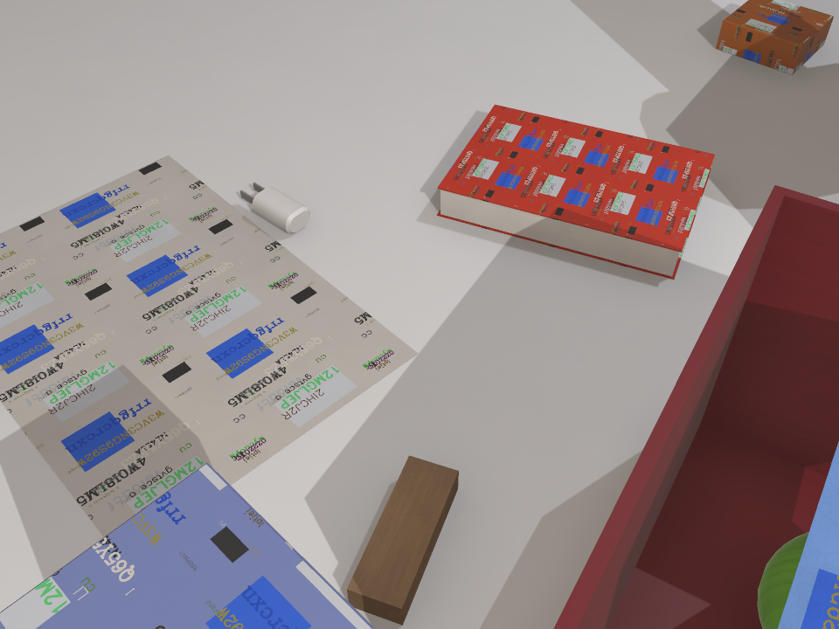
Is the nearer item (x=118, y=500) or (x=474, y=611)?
(x=474, y=611)

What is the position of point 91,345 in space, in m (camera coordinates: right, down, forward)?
(-0.211, 0.020, 0.555)

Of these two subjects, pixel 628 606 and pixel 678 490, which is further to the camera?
pixel 678 490

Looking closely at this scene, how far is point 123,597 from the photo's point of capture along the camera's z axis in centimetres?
21.8

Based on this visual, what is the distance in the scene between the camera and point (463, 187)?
0.626 metres

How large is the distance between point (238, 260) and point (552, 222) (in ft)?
0.732

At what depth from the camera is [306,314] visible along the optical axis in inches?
22.55

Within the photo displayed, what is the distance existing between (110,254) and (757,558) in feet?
1.514

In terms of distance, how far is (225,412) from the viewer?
0.516 meters

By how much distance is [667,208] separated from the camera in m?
0.607

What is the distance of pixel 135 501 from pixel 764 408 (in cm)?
34.7

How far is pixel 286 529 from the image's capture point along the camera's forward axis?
1.513 feet

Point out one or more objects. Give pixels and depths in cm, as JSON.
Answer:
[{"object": "box", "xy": [774, 33], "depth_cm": 77.4}, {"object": "block", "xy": [403, 540], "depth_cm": 43.6}]

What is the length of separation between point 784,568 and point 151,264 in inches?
17.42

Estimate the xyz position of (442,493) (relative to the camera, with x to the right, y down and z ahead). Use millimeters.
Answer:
(12, 94, 456)

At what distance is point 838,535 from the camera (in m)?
0.280

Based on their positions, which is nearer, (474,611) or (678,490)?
(474,611)

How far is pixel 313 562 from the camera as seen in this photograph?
44.8 cm
